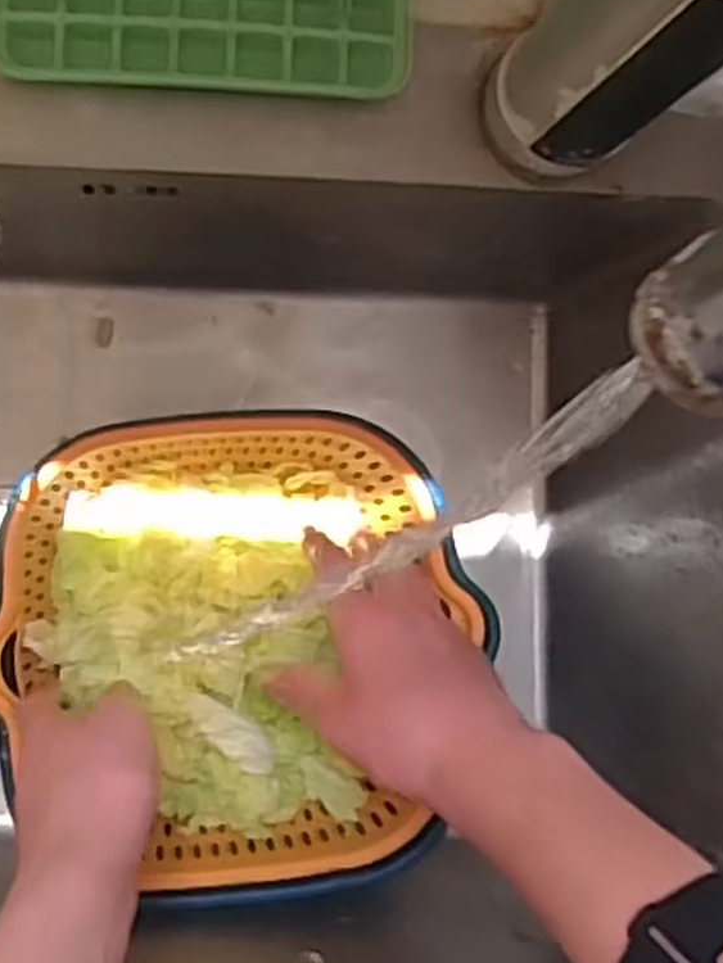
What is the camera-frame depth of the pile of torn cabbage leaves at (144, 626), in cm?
54.8
